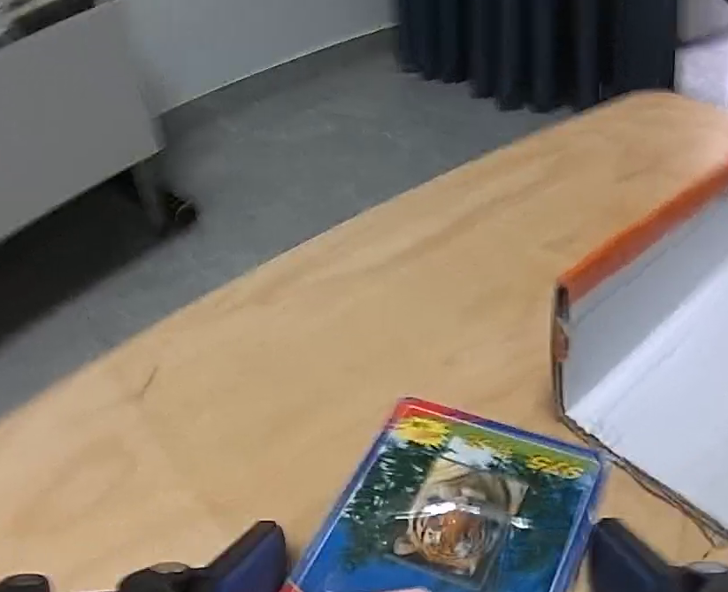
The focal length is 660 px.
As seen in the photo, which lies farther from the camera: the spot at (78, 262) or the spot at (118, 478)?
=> The spot at (78, 262).
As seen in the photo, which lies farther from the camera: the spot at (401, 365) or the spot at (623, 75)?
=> The spot at (623, 75).
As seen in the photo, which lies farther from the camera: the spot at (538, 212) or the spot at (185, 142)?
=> The spot at (185, 142).
